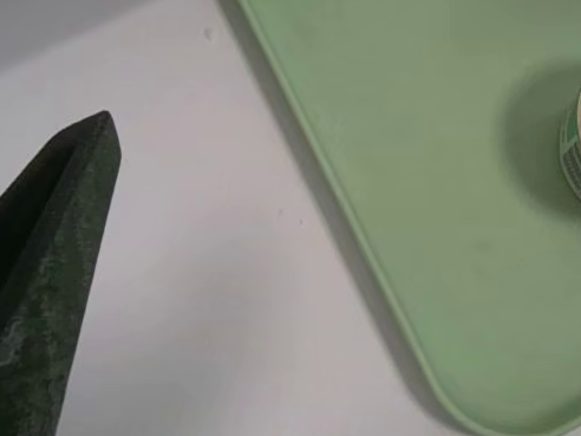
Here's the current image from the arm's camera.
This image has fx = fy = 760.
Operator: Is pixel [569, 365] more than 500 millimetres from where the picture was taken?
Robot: No
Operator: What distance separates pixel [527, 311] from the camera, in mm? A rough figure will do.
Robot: About 280 millimetres
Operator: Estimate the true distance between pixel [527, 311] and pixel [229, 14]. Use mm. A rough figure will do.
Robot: About 170 millimetres
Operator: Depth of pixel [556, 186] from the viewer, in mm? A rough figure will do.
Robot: About 289 millimetres
